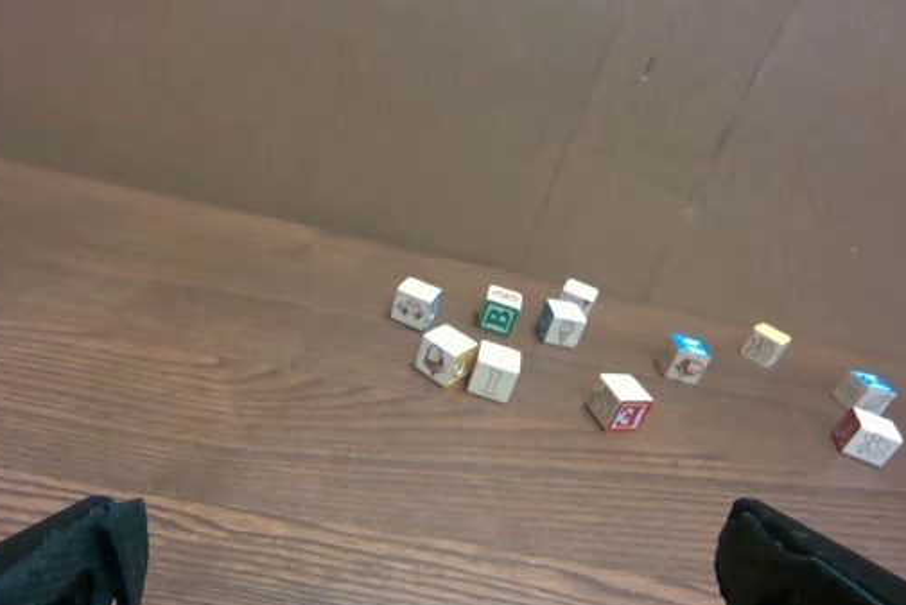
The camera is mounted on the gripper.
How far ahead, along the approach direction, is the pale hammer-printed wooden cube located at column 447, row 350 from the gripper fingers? 28.9 cm.
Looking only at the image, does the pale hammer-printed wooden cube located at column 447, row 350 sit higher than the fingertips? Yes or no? Yes.
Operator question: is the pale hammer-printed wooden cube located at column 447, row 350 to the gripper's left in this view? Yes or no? No.
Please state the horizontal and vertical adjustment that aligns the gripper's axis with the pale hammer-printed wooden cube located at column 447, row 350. Right 2.8 cm, then down 12.4 cm.
